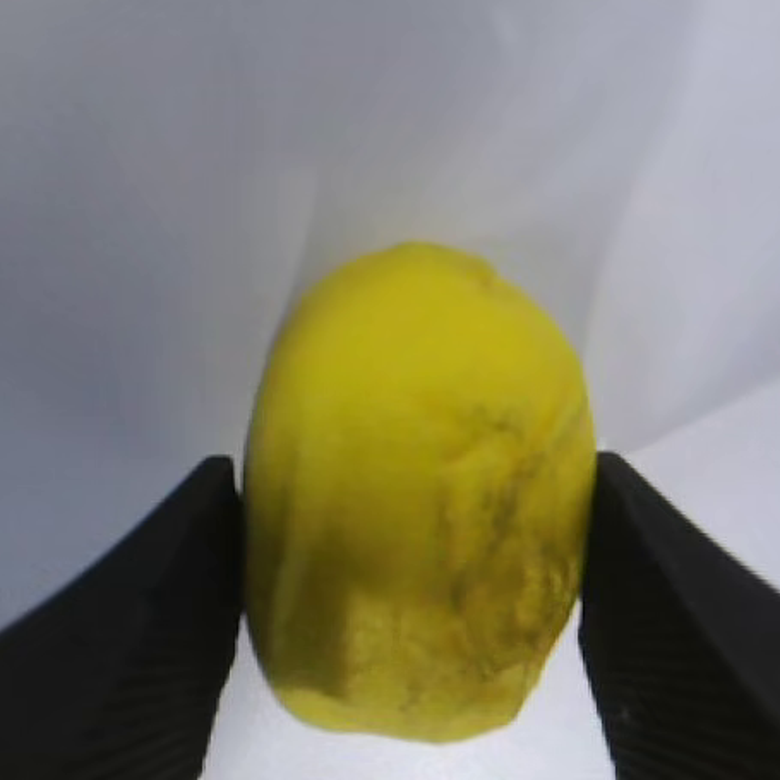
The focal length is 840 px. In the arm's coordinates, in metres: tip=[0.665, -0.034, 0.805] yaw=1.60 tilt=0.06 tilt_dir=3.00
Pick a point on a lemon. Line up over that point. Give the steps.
Lemon: at (420, 498)
Going straight down, the gripper lands at: (407, 513)
Offset right in the picture ≈ 0.001 m
Offset up in the picture ≈ 0.015 m
Picture right, in the arm's axes = (cos(yaw), sin(yaw)) = (cos(1.60), sin(1.60)) = (-0.029, 1.000)
Picture up, in the arm's axes = (-sin(yaw), cos(yaw)) = (-1.000, -0.029)
Move = offset right * picture right + offset up * picture up = 0.001 * (-0.029, 1.000) + 0.015 * (-1.000, -0.029) = (-0.015, 0.001) m
New position = tip + move = (0.665, -0.034) + (-0.015, 0.001) = (0.650, -0.033) m
Length of the move = sqrt((-0.015)^2 + 0.001^2) = 0.015 m
Lined up before the move (within 0.02 m)? 0.015 < 0.02, so yes
